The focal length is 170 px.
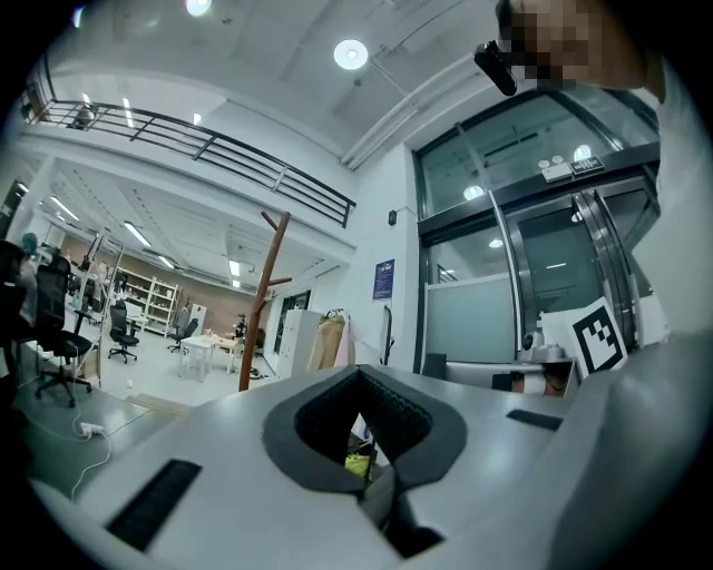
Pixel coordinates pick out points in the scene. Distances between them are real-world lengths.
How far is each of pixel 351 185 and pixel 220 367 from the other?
18.206 ft

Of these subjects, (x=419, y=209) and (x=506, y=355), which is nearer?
(x=506, y=355)

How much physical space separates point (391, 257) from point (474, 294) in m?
0.965

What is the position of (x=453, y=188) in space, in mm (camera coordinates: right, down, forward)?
(1308, -1295, 1905)

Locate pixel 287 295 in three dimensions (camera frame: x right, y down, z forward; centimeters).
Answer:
(-253.1, 41.1, 592.1)

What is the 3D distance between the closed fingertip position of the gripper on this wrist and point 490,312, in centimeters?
168.3

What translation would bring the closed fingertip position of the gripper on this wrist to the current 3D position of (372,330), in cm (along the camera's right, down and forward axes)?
(11.0, 28.8, 111.5)

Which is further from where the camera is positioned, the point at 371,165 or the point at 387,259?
the point at 371,165

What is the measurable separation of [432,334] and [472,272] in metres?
0.774

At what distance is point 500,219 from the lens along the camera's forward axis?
1.222 metres

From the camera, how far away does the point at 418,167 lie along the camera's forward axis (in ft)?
7.955

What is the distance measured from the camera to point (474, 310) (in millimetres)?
1405

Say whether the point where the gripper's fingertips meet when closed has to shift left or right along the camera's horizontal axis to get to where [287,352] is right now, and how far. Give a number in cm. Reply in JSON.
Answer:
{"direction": "left", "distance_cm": 113.5}

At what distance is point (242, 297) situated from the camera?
18.522ft

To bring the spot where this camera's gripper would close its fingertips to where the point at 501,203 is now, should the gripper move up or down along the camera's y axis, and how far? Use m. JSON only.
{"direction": "up", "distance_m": 0.836}

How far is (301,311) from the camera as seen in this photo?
8.418 ft

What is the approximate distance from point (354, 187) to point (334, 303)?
2.500 metres

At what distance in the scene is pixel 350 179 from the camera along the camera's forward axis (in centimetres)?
330.8

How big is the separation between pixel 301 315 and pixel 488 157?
3.436 meters

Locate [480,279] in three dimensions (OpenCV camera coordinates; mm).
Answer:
(1205, -44, 1424)

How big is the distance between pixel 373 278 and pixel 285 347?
1.942 metres

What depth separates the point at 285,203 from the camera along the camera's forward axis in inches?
79.49

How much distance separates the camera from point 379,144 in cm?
263.9

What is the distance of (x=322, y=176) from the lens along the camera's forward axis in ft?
9.335

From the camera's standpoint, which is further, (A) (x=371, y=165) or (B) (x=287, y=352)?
(A) (x=371, y=165)

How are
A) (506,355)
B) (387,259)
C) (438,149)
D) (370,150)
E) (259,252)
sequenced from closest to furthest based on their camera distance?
(506,355)
(387,259)
(438,149)
(370,150)
(259,252)

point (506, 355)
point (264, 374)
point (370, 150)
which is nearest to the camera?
point (506, 355)
